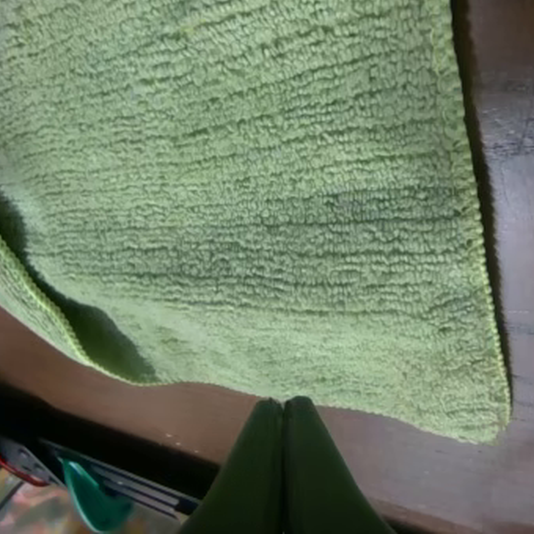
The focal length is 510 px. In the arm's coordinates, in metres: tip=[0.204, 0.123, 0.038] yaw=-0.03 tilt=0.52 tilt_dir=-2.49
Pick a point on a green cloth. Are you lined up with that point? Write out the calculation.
Green cloth: pixel (195, 193)
Spot straight below the gripper: (357, 266)
Error right in the image ≈ -0.047 m
Error up in the image ≈ 0.007 m
Image right, in the arm's axes = (cos(yaw), sin(yaw)) = (cos(-0.03), sin(-0.03)) = (1.000, -0.030)
Image up, in the arm's axes = (-sin(yaw), cos(yaw)) = (0.030, 1.000)
Move = error right × image right + error up × image up = -0.047 × (1.000, -0.030) + 0.007 × (0.030, 1.000) = (-0.047, 0.008) m
Goal = tip + move = (0.204, 0.123) + (-0.047, 0.008) = (0.157, 0.131) m
Length of the move = √((-0.047)² + 0.008²) = 0.048 m
Lined up (within 0.02 m)? 0.048 ≥ 0.02, so no
